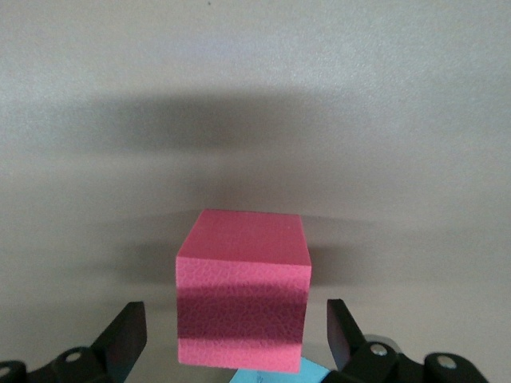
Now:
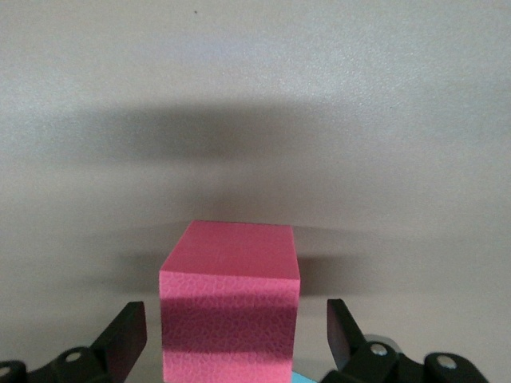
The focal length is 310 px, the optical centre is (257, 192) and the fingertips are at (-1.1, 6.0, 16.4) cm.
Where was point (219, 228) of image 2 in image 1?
[230, 217]
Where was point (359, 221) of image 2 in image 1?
[366, 211]
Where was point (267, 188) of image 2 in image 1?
[276, 178]
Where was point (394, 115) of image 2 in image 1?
[402, 107]
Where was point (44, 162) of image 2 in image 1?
[58, 151]
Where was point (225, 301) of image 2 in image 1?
[238, 286]
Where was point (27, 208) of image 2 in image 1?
[42, 196]
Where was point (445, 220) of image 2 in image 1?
[450, 211]
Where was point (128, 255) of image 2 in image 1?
[140, 242]
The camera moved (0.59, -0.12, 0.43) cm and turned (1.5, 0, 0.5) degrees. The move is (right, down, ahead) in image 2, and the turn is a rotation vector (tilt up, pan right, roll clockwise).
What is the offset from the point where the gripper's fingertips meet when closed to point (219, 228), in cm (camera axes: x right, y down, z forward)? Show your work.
Match in image 1: (230, 217)
Lens distortion: small, but there's too little parallax to triangulate reliably
Estimated depth ≈ 17.4 cm
Right of the camera = (x - centre x) · depth / focal length = (219 - 257) · 17.4 / 310 = -2.1 cm
Down from the camera = (y - centre y) · depth / focal length = (228 - 192) · 17.4 / 310 = 2.0 cm
Offset = (right, down, depth) - fingertips = (-2.1, 2.0, 17.4) - (-1.1, 6.0, 16.4) = (-1.0, -4.0, 1.0) cm
Between the fingers? no
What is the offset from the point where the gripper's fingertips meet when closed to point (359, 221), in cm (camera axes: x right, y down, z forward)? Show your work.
Match in image 1: (366, 211)
Lens distortion: small
Without the rotation = (366, 211) rotated by (-1.5, 0, -0.5) degrees = (366, 218)
Parallax in x = 366 - 359 = 7 px, too small to triangulate
Estimated depth ≈ 17.8 cm
Right of the camera = (x - centre x) · depth / focal length = (359 - 257) · 17.8 / 310 = 5.9 cm
Down from the camera = (y - centre y) · depth / focal length = (221 - 192) · 17.8 / 310 = 1.7 cm
Offset = (right, down, depth) - fingertips = (5.9, 1.7, 17.8) - (-1.1, 6.0, 16.4) = (7.0, -4.3, 1.4) cm
Between the fingers? no
